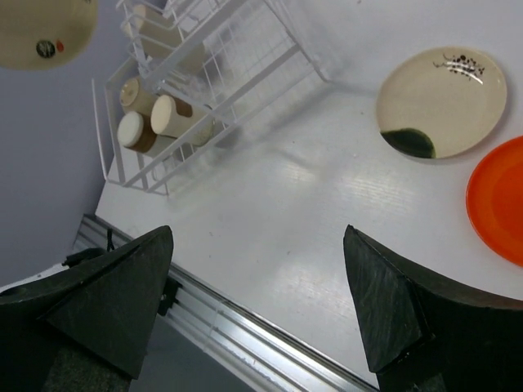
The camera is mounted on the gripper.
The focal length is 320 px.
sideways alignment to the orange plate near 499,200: 26.7 cm right
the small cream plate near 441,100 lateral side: right
